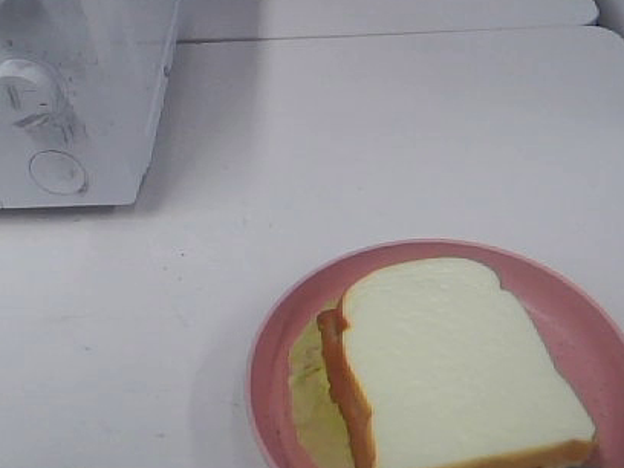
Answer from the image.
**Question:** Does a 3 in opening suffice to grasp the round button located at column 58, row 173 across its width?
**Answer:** yes

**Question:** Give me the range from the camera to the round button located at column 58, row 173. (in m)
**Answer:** around 0.504 m

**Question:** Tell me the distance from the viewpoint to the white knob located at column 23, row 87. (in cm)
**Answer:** around 43.9 cm

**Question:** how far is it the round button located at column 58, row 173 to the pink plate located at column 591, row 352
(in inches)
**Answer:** around 13.8 in

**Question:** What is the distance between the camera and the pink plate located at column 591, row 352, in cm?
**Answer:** around 43.3 cm

